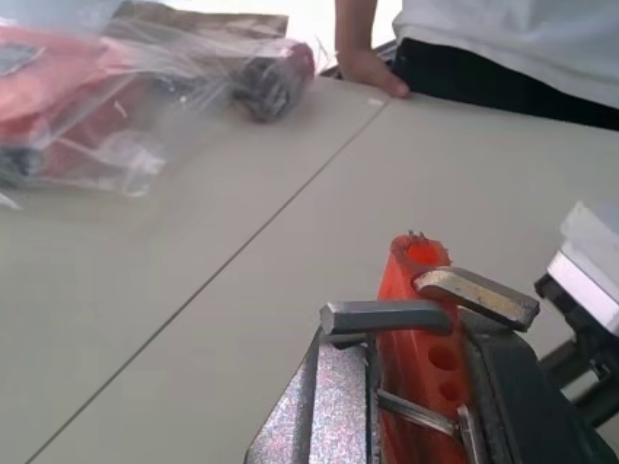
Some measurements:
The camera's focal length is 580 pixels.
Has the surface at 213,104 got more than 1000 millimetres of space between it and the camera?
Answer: Nope.
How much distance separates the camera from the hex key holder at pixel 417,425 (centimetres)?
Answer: 7.7 centimetres.
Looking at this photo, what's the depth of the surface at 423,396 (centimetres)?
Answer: 7.8 centimetres.
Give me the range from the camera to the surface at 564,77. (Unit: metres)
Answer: 0.629 metres.
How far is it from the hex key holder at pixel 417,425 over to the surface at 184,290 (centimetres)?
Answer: 29.1 centimetres.
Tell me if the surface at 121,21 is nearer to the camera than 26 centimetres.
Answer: Nope.
